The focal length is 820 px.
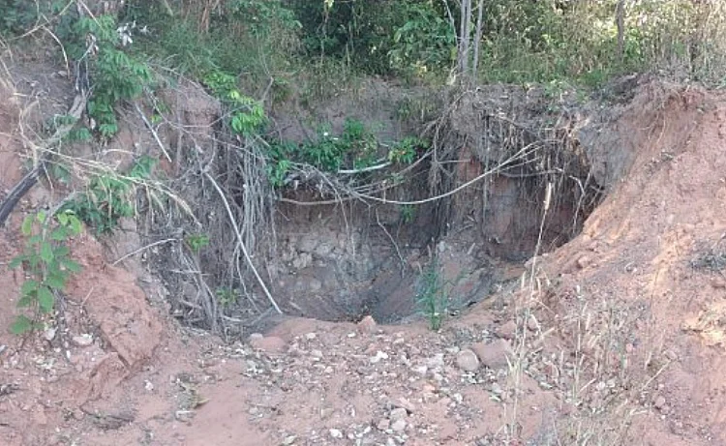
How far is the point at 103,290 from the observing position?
4070 millimetres

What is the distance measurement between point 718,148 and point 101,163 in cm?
336

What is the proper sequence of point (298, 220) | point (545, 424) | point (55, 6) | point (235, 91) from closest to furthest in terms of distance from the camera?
point (545, 424)
point (55, 6)
point (235, 91)
point (298, 220)

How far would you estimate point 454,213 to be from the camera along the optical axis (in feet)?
20.6

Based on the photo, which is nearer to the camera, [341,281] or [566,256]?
[566,256]

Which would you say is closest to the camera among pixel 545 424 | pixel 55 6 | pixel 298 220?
pixel 545 424

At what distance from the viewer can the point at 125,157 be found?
4.59 metres

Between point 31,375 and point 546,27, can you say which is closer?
point 31,375

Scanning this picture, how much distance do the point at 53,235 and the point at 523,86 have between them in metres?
3.72

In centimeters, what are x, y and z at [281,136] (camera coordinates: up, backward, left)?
(63, -599, 60)

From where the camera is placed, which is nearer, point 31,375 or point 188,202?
point 31,375

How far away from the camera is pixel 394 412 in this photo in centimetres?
370

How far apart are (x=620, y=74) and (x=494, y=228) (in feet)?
4.84

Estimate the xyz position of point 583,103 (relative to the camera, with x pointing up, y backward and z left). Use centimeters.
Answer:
(84, -573, -153)

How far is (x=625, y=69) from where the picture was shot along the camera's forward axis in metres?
6.18

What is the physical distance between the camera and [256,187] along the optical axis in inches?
218

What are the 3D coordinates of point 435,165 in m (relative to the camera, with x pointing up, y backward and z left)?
(0.42, -6.10, -0.53)

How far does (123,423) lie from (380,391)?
117cm

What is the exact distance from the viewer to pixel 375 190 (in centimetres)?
615

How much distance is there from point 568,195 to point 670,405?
2.28 meters

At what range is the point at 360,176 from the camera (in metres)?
6.15

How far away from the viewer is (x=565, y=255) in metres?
4.80

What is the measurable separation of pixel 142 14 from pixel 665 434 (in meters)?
4.02
